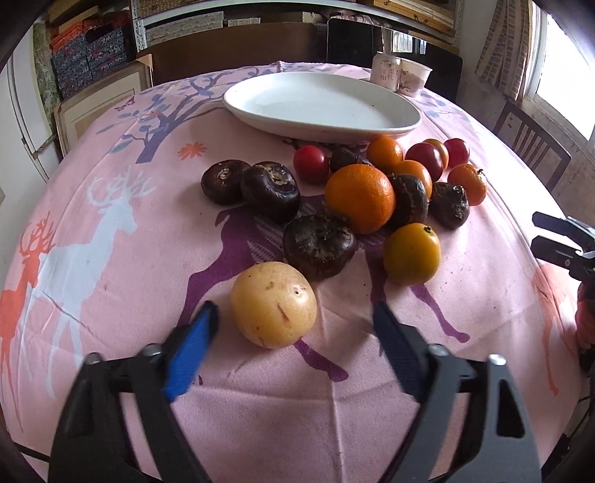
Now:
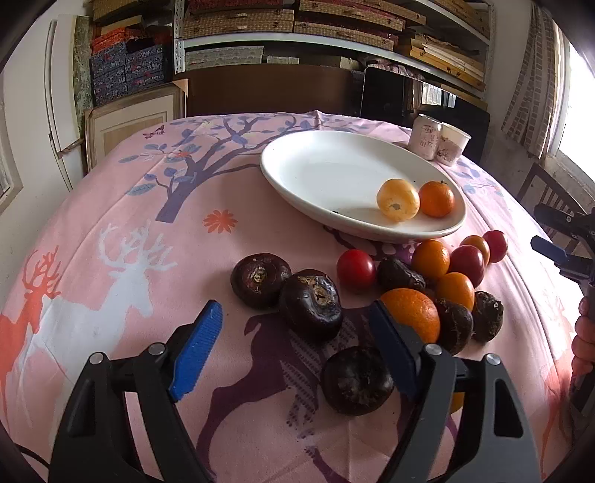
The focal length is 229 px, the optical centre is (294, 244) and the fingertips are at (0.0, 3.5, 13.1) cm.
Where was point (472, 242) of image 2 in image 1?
[428, 142]
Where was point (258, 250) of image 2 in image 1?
[224, 159]
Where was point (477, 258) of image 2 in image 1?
[433, 153]
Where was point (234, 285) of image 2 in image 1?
[203, 187]
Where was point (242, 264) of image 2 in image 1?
[209, 169]
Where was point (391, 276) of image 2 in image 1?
[342, 162]
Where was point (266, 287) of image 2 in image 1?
[230, 181]
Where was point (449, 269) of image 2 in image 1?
[403, 160]
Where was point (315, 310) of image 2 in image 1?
[271, 187]
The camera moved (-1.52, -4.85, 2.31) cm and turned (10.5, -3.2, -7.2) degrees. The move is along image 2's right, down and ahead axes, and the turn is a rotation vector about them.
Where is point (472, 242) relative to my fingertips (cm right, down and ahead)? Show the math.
Same point in image 1: (428, 142)
Lens distortion: too large to triangulate
Depth by eye: about 17.6 cm
Right of the camera: about 17.6 cm
Down from the camera: about -0.2 cm
From the fingertips = (right, down, depth) - fingertips = (17.6, -0.2, 17.6) - (0.0, 3.5, 13.1) = (17.6, -3.7, 4.5) cm
Is that point where the fingertips would close? no
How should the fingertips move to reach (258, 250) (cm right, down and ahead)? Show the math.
Same point in image 1: (224, 159)
Lens distortion: too large to triangulate
Depth by eye: about 18.8 cm
Right of the camera = (x - centre x) * depth / focal length = (258 - 294) * 18.8 / 229 = -3.0 cm
Down from the camera = (y - centre y) * depth / focal length = (250 - 244) * 18.8 / 229 = 0.5 cm
From the fingertips = (right, down, depth) - fingertips = (-3.0, 0.5, 18.8) - (0.0, 3.5, 13.1) = (-3.0, -3.0, 5.7) cm
Is that point where the fingertips would close? no
